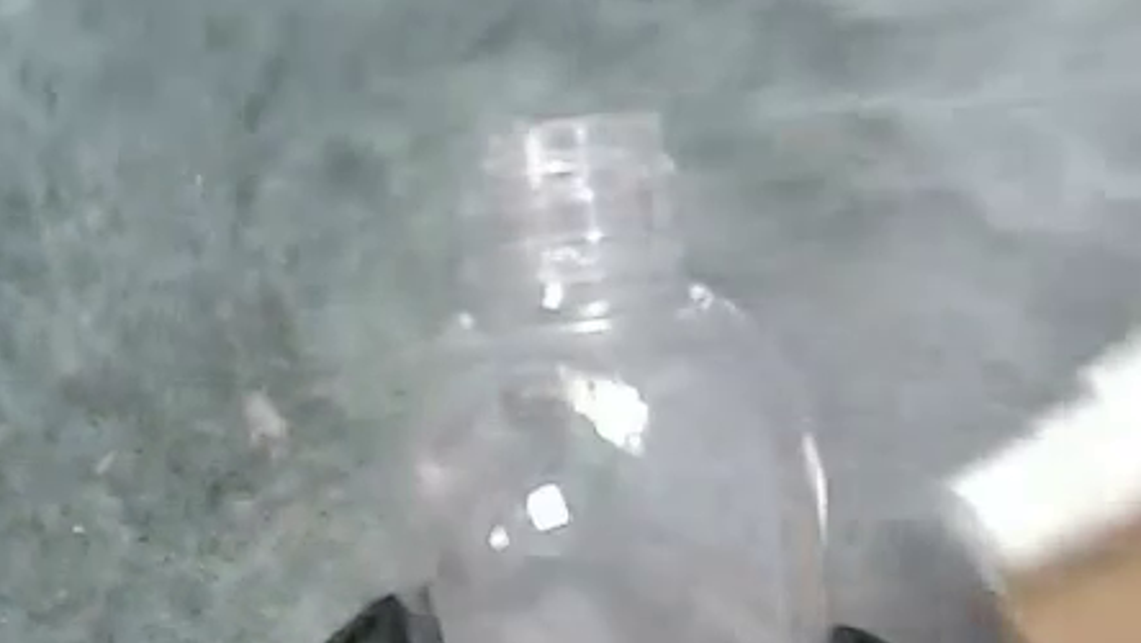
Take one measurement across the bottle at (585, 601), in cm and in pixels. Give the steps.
True size ≈ 5.5 cm
Edge pixels: (435, 607), (820, 592)
Apparent size = sqrt((820 - 435)^2 + (607 - 592)^2) = 385 px
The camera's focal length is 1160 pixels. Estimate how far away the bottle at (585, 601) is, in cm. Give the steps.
Distance from the camera = focal length * true size / apparent size = 1160 * 5.5 / 385 = 16.6 cm
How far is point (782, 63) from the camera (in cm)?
15.8
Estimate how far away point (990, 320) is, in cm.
17.3
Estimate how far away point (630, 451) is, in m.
0.156
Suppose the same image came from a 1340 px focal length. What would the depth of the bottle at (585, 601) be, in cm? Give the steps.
Distance from the camera = focal length * true size / apparent size = 1340 * 5.5 / 385 = 19.1 cm
